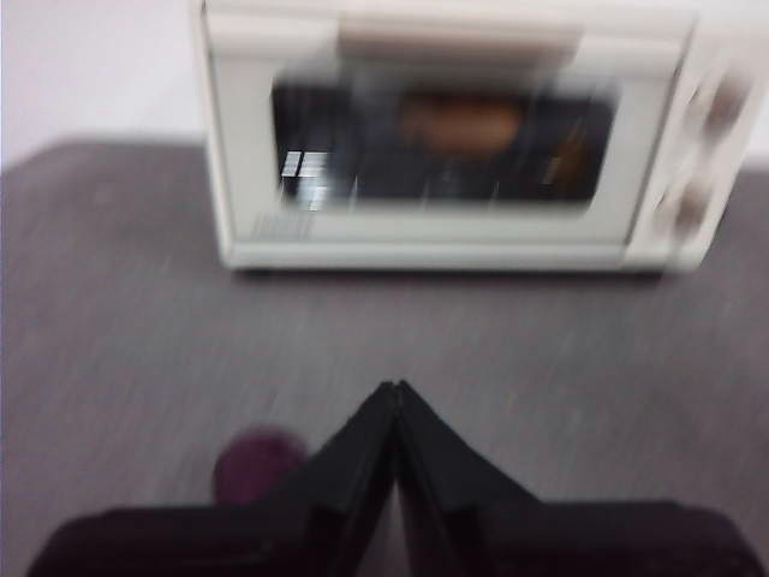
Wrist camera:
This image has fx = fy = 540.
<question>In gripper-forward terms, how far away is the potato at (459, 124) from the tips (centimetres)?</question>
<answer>26.6 centimetres</answer>
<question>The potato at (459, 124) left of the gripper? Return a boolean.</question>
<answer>false</answer>
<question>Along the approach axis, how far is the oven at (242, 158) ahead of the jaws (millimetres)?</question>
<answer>266 millimetres</answer>
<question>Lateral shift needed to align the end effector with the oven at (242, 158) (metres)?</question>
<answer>0.102 metres to the left</answer>
